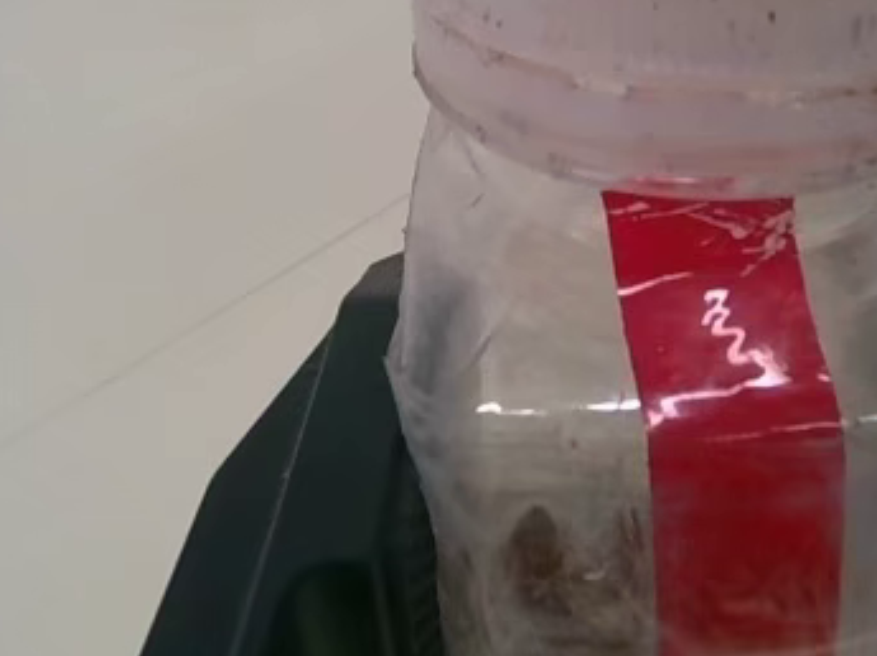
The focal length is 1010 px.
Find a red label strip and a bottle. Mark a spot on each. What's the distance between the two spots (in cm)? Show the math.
Red label strip: pixel (743, 428), depth ≈ 5.7 cm
Bottle: pixel (705, 364), depth ≈ 5.9 cm
Offset across the image ≈ 0.4 cm
Depth offset = 5.9 − 5.7 = 0.2 cm
Distance = √(offset across the image² + depth offset²) = √(0.4² + 0.2²) = 0.4 cm
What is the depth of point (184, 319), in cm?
30.3
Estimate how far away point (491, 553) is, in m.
0.063
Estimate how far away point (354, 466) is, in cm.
6.3
